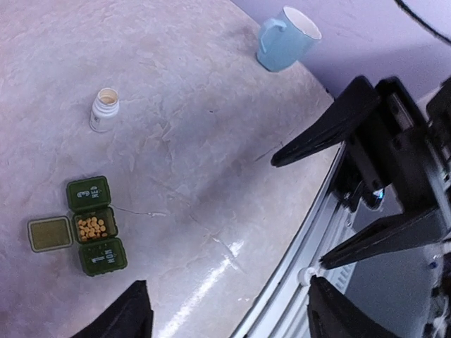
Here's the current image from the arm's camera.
1. Which side would I find the pale blue mug at [287, 36] on relative to my fingers, left or right? Answer in JSON.
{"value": "right"}
2. How far are the fingers' ends from the small white bottle at [106, 105]? Use cm. Answer in JSON.
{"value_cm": 20.6}
3. Along the viewing direction, how far away is the pale blue mug at [287, 36]? Use cm. Answer in JSON.
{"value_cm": 35.6}
